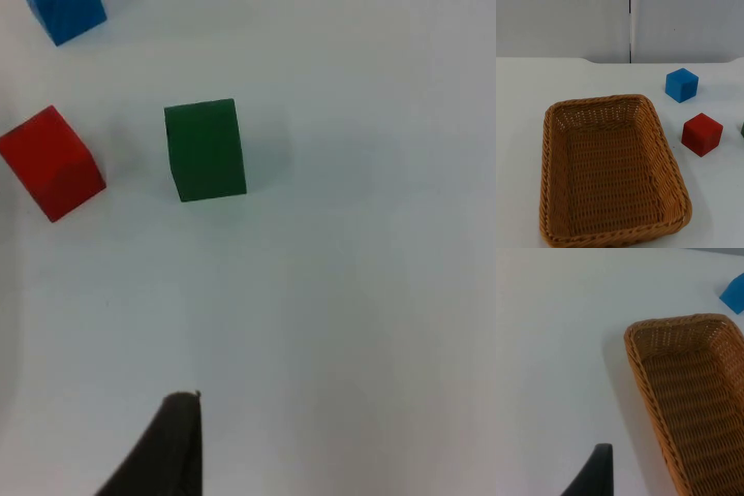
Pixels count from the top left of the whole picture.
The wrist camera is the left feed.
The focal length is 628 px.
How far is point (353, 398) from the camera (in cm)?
40.1
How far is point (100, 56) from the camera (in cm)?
51.9
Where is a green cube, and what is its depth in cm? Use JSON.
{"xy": [204, 147], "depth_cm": 41.7}
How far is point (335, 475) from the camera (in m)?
0.385
